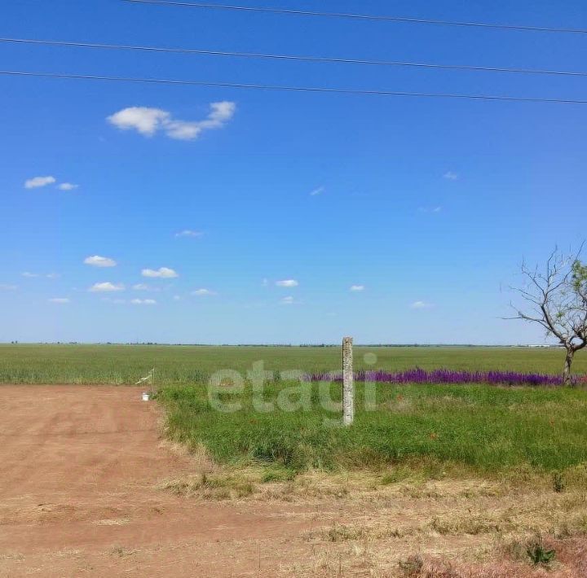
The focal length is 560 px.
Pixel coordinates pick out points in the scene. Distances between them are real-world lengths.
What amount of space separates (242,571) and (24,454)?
22.3ft

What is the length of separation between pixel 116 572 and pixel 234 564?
3.35 ft

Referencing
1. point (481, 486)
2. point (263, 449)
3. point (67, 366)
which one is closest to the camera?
point (481, 486)

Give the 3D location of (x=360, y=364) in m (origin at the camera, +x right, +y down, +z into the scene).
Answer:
(5.77, 6.47, 48.44)

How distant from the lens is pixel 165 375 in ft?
92.6

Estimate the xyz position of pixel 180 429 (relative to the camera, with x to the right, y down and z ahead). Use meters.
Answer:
(-2.39, 2.97, 11.93)

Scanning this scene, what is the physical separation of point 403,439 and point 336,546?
170 inches

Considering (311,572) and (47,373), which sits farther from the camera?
(47,373)

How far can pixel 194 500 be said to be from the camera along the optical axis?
734 cm

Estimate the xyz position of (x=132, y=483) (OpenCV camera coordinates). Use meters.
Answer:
(-2.37, 2.86, 8.30)

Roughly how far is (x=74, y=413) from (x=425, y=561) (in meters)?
12.6

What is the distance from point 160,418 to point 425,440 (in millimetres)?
7731

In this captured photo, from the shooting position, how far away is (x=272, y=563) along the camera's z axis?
504 centimetres

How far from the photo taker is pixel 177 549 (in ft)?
17.9

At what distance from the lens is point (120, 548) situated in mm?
5473

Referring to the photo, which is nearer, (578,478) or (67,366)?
(578,478)

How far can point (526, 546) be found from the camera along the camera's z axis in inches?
203

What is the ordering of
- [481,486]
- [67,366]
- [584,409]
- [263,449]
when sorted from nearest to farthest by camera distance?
[481,486]
[263,449]
[584,409]
[67,366]

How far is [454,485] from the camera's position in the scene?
25.6 ft

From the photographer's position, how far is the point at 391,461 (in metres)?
8.89

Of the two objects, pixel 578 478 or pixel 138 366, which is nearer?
pixel 578 478

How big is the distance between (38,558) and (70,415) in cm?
1027

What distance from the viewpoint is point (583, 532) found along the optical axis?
571cm
